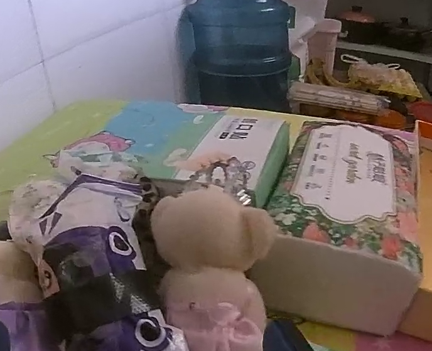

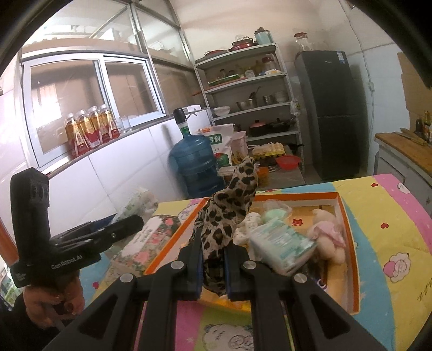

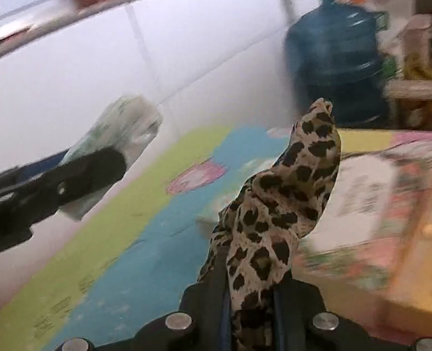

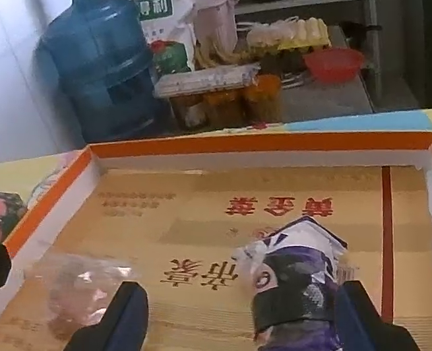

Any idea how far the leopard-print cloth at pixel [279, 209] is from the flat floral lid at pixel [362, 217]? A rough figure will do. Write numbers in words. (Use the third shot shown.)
thirteen centimetres
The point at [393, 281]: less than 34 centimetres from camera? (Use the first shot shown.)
yes
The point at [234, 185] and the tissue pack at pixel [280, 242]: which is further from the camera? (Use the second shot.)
the tissue pack at pixel [280, 242]
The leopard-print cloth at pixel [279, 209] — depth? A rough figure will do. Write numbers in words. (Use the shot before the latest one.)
eleven centimetres
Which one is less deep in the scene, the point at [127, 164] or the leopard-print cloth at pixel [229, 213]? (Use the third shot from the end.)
the leopard-print cloth at pixel [229, 213]
